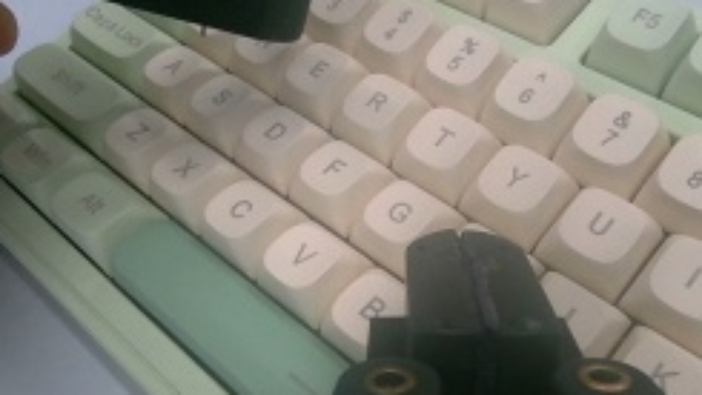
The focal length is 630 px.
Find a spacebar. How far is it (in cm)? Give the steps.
Pixel: (262, 353)
Endpoints: (199, 358), (259, 293)
Span in the image = √((259 - 199)² + (358 - 293)²) = 88 px
Physical span ≈ 1.7 cm
Distance from the camera = focal length × physical span / span in the image = 630 × 1.7 / 88 = 12.2 cm
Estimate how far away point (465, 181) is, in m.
0.126
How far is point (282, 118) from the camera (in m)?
0.140
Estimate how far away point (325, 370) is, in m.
0.111
